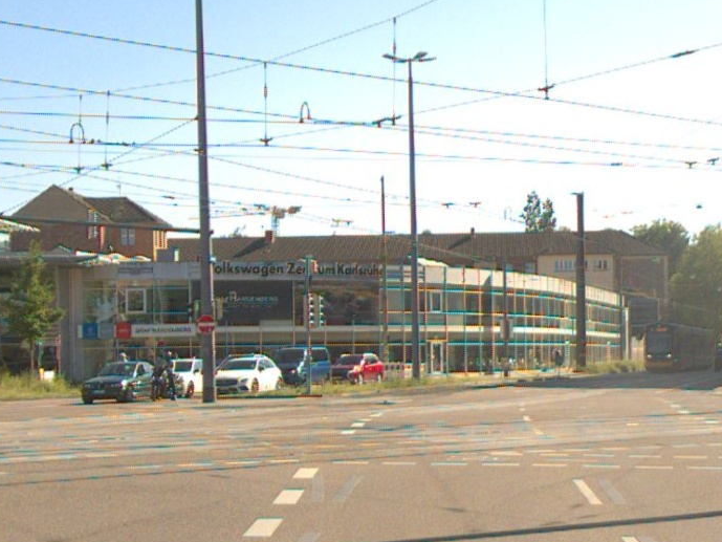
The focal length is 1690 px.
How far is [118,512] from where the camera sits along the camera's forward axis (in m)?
17.1

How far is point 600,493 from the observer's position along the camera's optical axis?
62.1 feet

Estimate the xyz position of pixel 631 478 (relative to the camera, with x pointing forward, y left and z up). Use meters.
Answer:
(20.78, -3.36, -2.45)

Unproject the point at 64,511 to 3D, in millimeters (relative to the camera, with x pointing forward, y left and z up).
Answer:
(17188, 2995, -2312)

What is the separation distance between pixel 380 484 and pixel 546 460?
4386 mm

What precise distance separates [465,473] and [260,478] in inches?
108

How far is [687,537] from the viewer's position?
1475 cm

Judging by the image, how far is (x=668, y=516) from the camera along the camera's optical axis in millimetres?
16560

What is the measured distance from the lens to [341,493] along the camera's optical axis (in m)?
18.9

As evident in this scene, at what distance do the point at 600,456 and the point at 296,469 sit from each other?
4740 millimetres

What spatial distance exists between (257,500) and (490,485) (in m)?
3.00

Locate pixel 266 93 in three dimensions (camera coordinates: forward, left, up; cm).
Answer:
(3388, 186, 332)

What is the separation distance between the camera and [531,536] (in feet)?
48.6

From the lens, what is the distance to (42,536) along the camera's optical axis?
1505 centimetres

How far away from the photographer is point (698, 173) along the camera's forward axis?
4520 centimetres

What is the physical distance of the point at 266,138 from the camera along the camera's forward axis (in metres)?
33.8
